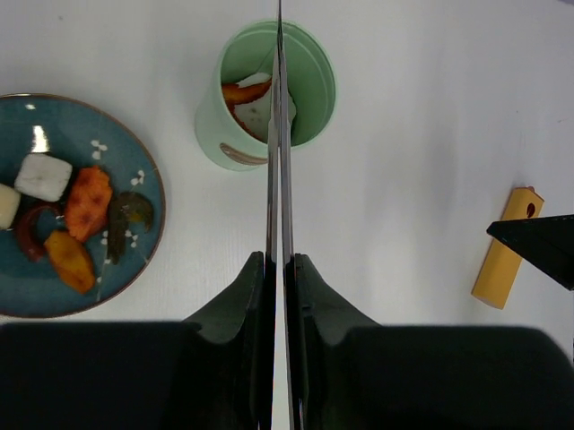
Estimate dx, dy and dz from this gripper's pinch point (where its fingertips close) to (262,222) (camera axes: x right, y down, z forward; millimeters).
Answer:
(-31, -14, 288)

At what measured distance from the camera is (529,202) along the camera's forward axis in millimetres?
571

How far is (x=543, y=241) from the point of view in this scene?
292 mm

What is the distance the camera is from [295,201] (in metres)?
0.45

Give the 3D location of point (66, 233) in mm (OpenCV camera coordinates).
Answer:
(-221, 15, 346)

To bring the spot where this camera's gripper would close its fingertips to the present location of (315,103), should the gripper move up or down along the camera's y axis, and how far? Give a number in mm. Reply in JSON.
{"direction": "up", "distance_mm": 126}

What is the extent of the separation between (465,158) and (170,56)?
453mm

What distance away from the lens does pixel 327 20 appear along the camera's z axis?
1.532 feet

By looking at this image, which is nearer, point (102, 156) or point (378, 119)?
point (102, 156)

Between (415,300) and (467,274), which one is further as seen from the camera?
(467,274)

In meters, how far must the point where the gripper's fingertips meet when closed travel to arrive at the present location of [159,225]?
0.26

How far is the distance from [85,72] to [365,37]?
0.36m

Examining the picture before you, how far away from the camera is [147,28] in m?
0.39

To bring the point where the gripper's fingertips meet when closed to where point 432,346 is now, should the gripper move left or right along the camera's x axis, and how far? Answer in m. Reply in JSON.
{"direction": "right", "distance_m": 0.016}

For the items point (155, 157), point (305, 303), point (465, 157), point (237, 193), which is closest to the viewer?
point (305, 303)

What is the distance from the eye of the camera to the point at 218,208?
0.42 m

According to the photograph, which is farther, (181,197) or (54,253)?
(181,197)

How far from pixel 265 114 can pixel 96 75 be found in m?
0.19

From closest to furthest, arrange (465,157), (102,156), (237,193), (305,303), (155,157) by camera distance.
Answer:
(305,303) < (102,156) < (155,157) < (237,193) < (465,157)

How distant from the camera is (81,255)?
345mm

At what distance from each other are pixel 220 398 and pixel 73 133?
1.223 ft

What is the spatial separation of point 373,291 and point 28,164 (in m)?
0.43

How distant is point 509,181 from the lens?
58.9 cm

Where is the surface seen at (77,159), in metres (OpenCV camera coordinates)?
(-0.216, -0.061, 0.355)

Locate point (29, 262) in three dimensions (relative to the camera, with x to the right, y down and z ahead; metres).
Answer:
(-0.253, 0.044, 0.337)

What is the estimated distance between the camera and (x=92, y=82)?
0.37 meters

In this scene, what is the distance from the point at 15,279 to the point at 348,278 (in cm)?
37.6
